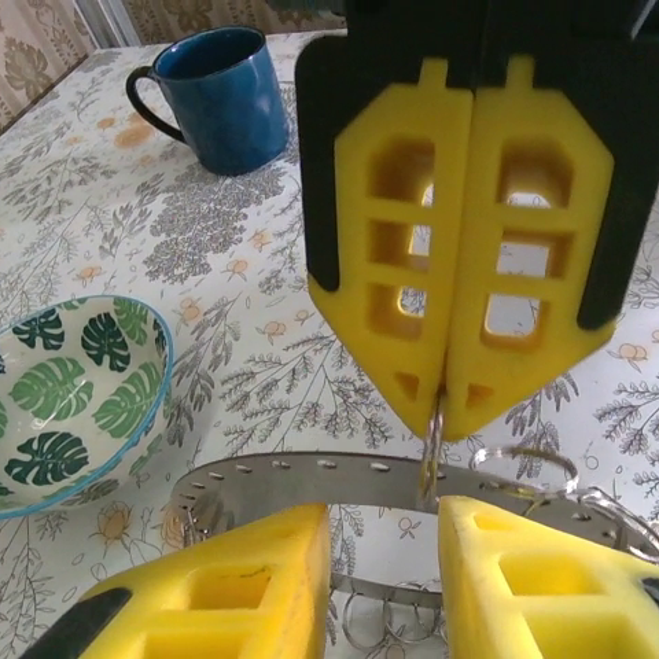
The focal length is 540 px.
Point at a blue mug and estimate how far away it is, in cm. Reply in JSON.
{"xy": [214, 76], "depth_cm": 37.5}
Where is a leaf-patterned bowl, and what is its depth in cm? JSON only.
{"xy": [54, 412], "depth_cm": 29.5}
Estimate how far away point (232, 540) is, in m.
0.077
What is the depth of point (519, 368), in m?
0.088
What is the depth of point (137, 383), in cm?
29.9
